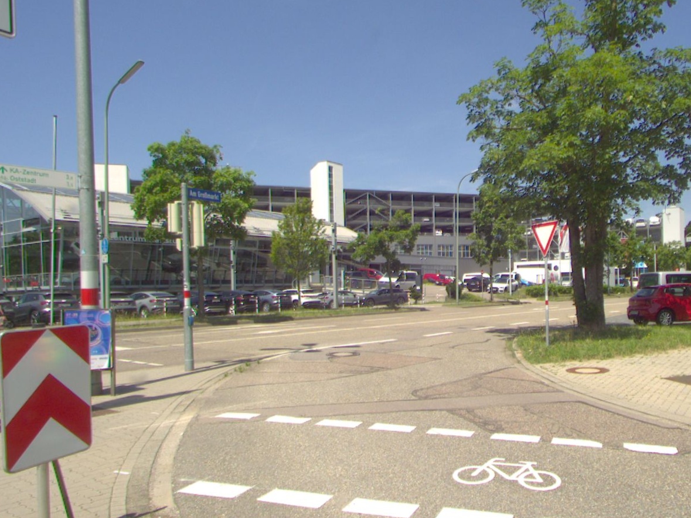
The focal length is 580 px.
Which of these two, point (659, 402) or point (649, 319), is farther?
point (649, 319)

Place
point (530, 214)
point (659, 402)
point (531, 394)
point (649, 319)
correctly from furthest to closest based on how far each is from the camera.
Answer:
1. point (649, 319)
2. point (530, 214)
3. point (531, 394)
4. point (659, 402)

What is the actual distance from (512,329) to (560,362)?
370 inches

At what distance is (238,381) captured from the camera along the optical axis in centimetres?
1007

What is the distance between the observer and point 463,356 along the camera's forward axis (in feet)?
42.8

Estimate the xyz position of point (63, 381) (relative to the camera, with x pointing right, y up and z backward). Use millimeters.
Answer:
(-1659, -710, -3667)

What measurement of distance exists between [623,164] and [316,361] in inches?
318

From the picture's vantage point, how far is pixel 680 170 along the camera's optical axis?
1457cm

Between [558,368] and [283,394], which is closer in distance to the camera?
[283,394]

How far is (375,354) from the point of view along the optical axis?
13446mm

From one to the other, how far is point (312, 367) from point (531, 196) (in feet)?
28.8

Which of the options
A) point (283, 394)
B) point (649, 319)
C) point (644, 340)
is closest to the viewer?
point (283, 394)

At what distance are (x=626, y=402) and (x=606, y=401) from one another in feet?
0.88

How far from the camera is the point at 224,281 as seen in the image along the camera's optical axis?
5365cm

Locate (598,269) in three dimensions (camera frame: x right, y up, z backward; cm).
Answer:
(687, -25, -1486)

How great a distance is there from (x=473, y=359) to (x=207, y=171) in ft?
58.0

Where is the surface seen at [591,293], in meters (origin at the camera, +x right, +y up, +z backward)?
(6.54, -0.88, -14.60)

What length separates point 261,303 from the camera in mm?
37028

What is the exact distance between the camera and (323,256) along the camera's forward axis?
3584 cm

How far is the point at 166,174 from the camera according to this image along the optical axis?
988 inches

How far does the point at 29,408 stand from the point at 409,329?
49.2 ft

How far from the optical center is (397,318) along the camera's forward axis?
28871 mm

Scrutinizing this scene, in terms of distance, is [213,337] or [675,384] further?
[213,337]
